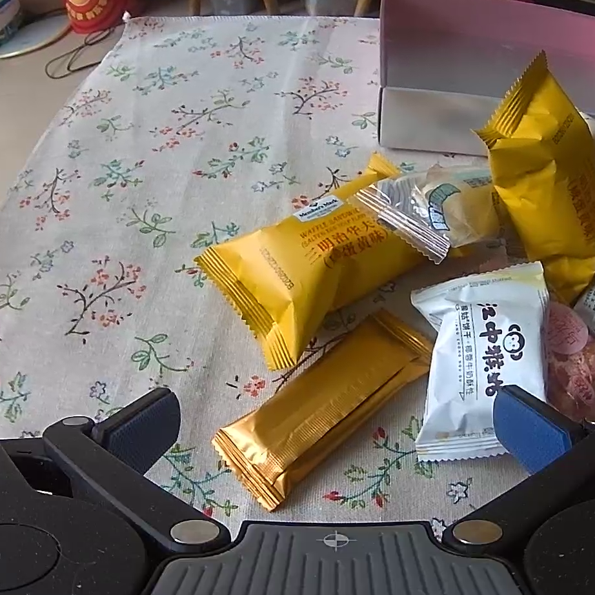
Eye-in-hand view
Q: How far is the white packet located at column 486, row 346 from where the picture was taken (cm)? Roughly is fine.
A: 19
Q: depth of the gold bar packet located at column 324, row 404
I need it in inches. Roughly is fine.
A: 8
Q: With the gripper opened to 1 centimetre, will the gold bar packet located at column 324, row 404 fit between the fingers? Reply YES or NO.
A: NO
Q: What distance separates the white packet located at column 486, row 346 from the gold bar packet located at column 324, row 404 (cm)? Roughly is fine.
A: 7
